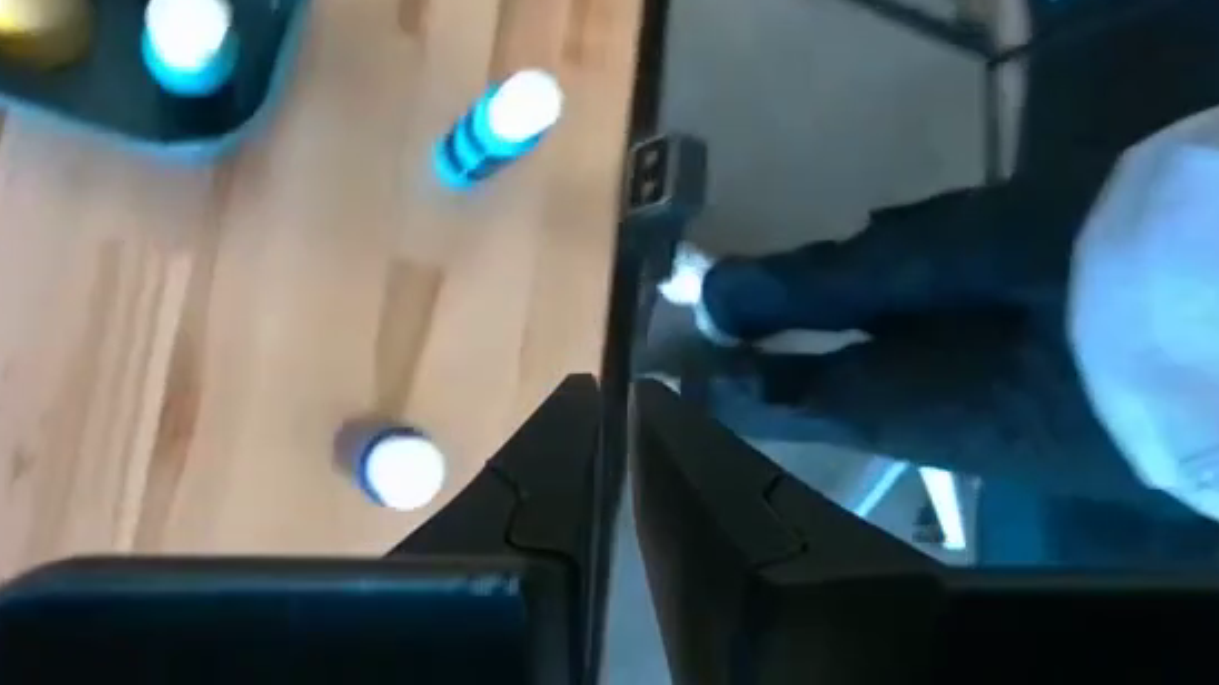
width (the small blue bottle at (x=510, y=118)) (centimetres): 3.3
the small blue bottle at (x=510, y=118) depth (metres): 0.321
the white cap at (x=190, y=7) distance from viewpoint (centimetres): 26.2
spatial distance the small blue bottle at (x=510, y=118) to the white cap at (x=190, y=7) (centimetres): 13.2
